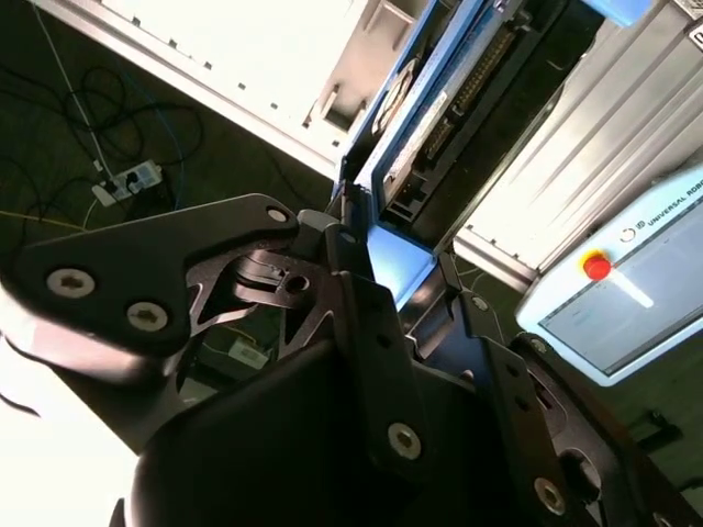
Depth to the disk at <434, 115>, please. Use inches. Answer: 5.2in
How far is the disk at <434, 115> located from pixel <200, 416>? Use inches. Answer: 4.2in
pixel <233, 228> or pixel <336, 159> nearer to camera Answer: pixel <233, 228>
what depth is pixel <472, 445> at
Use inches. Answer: 3.2in
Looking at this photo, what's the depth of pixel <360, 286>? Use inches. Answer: 3.8in
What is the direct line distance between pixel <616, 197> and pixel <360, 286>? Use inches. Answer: 21.4in
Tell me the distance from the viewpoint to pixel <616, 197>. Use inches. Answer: 20.7in
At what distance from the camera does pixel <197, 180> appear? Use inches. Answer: 54.1in
